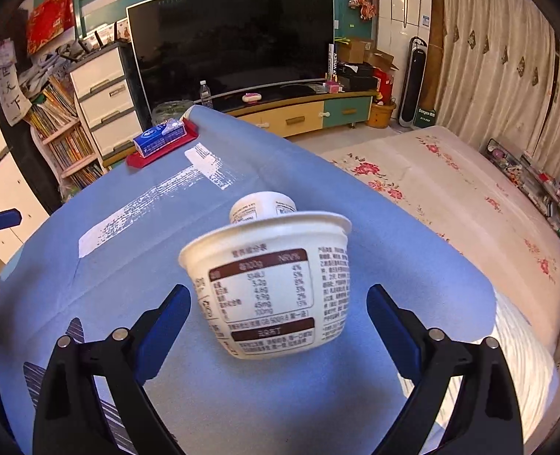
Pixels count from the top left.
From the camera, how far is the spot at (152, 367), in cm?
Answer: Approximately 6.4 centimeters.
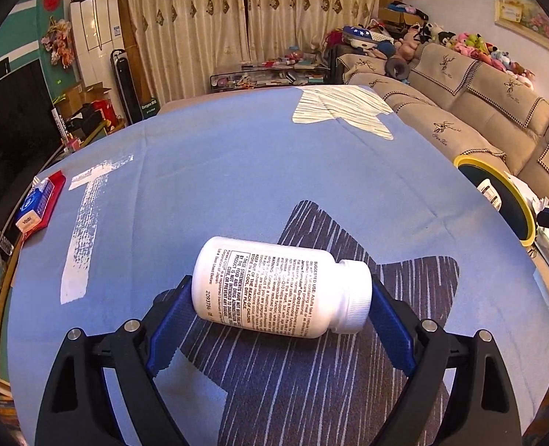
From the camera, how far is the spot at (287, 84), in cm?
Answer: Approximately 199.6 centimeters.
